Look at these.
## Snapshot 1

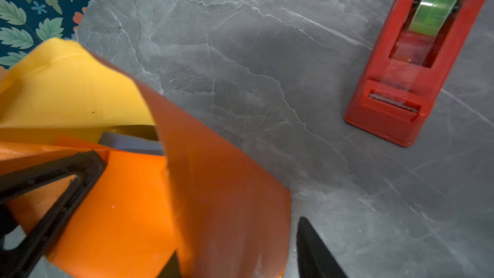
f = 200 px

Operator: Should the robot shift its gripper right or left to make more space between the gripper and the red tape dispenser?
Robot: left
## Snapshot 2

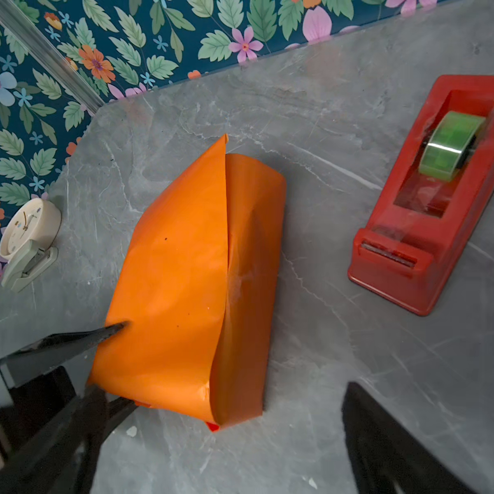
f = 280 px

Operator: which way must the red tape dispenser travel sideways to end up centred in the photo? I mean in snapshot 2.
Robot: left
